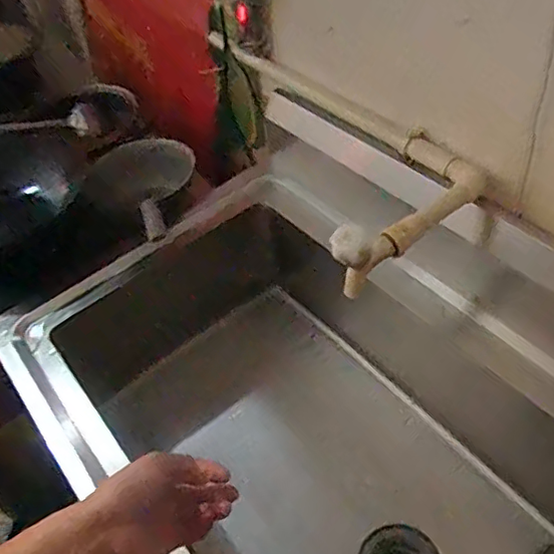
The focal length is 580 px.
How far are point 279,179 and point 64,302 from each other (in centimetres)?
49.0

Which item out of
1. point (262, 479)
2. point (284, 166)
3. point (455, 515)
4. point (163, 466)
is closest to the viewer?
point (163, 466)

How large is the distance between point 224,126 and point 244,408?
1.828ft

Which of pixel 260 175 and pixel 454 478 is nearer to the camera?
pixel 454 478

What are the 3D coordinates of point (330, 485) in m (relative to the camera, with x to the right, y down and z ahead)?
(0.095, 0.369, 1.019)

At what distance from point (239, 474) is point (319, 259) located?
1.398ft

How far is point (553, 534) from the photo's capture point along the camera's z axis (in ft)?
2.70

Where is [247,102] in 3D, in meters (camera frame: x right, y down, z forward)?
(-0.059, -0.347, 1.148)

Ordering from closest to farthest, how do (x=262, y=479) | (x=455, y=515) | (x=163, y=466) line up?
(x=163, y=466)
(x=455, y=515)
(x=262, y=479)

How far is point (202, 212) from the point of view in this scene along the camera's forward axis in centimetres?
105.1

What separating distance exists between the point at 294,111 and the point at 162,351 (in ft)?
1.67

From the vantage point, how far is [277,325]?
1082mm

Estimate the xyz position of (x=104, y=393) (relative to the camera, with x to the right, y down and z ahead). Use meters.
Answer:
(-0.303, 0.206, 1.015)

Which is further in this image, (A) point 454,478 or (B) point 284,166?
(B) point 284,166

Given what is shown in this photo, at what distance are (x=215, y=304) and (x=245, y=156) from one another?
0.36 m

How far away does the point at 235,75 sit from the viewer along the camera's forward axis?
106.6cm

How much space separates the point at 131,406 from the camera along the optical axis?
104.9 cm

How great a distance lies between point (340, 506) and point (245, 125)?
0.75 metres

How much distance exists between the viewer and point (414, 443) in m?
1.00

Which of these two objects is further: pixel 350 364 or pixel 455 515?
pixel 350 364

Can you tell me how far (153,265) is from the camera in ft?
3.15

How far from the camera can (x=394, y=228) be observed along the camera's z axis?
2.182ft

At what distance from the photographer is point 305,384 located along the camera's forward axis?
1.05 metres
